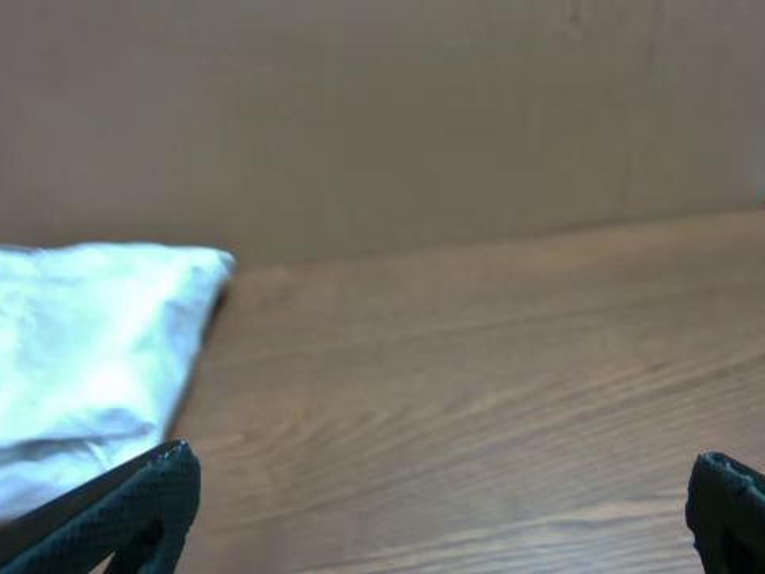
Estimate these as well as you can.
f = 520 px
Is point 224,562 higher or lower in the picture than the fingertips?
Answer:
lower
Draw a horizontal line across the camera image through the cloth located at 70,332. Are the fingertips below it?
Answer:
yes
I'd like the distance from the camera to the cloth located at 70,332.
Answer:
41.9 cm
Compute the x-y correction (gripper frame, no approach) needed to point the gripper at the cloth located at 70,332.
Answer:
left: 30.7 cm, down: 14.4 cm
